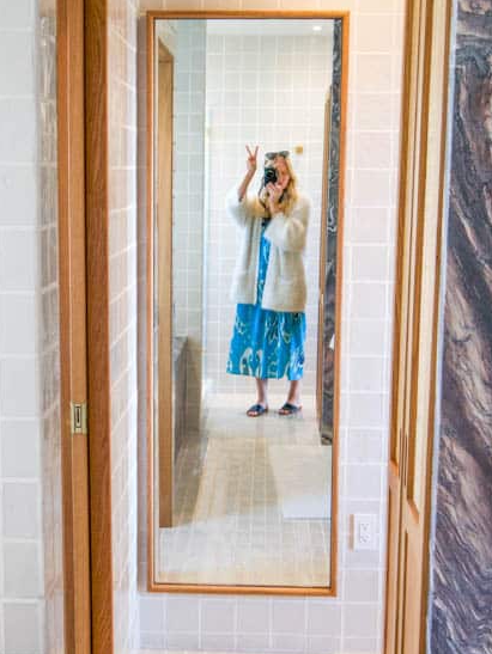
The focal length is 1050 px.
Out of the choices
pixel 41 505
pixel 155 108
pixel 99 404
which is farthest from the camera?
pixel 155 108

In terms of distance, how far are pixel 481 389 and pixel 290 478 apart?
146cm

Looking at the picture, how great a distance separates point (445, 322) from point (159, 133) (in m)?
1.49

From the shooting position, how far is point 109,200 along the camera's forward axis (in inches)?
105

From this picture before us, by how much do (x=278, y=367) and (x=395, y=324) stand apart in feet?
2.65

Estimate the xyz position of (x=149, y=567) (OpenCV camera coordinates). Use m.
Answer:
(-0.31, 0.77, 3.35)

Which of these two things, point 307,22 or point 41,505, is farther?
point 307,22

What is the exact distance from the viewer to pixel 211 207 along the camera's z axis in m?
3.24

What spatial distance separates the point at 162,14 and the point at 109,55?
56 centimetres

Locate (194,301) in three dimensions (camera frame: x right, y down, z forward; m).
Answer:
(-0.16, -0.08, 3.28)

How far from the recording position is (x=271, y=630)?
11.2ft

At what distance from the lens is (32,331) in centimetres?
182

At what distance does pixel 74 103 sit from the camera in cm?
256

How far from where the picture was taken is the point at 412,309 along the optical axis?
2300mm

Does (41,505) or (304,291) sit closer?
(41,505)

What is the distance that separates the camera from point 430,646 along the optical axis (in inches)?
83.2

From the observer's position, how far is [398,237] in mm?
2548

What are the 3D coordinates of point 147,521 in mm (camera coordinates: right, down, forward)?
(-313, 622, 3333)

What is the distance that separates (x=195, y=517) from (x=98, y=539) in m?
0.68

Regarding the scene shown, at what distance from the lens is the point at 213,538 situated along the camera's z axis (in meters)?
3.42

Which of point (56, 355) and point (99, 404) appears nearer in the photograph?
point (56, 355)

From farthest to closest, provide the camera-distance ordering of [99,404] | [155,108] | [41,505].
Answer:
[155,108] → [99,404] → [41,505]

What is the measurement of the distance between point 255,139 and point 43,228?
1476 millimetres
